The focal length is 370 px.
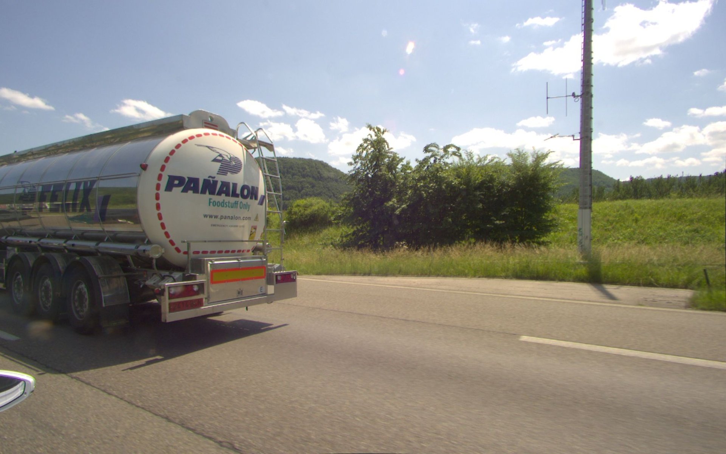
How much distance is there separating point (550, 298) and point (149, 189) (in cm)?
936

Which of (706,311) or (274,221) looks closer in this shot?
(274,221)

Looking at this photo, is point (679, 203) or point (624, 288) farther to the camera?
point (679, 203)

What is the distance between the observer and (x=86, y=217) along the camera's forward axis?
6.02 m

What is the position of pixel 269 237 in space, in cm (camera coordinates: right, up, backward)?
(-161, -6, -639)

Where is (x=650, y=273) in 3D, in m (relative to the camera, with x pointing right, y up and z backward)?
(10.32, -1.37, -13.36)

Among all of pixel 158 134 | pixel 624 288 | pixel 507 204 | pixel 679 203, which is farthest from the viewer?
pixel 679 203

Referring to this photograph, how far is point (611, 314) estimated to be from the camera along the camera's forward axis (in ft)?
24.8

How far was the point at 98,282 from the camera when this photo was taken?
5458 millimetres

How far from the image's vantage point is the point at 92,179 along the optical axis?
5.86 metres

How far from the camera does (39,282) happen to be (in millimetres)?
6620

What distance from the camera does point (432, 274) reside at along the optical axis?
15.5 meters

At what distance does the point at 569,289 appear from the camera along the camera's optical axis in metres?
11.9

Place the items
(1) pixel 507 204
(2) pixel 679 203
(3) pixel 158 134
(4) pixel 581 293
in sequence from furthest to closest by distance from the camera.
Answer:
(2) pixel 679 203
(1) pixel 507 204
(4) pixel 581 293
(3) pixel 158 134

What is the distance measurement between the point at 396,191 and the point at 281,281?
1837cm

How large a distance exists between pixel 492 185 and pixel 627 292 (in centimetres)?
1059

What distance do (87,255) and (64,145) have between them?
121 inches

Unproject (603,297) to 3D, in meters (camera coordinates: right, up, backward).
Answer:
(6.65, -1.68, -10.28)

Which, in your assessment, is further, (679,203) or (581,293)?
(679,203)

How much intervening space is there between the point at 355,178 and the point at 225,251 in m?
18.5

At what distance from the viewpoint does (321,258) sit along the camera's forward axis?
57.3ft

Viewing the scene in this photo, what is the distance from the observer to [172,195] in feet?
16.2

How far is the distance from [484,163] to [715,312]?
1559cm
